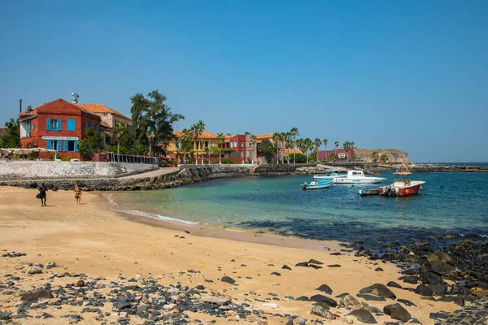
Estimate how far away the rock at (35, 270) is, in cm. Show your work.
Endpoints: (26, 270), (42, 268)
Real size ≈ 40.6 cm
Size in the image = sqrt((42 - 26)^2 + (270 - 268)^2) = 16 px
Focal length ≈ 370 px
Depth = focal length * real size / size in the image = 370 * 40.6 / 16 = 938.9 cm
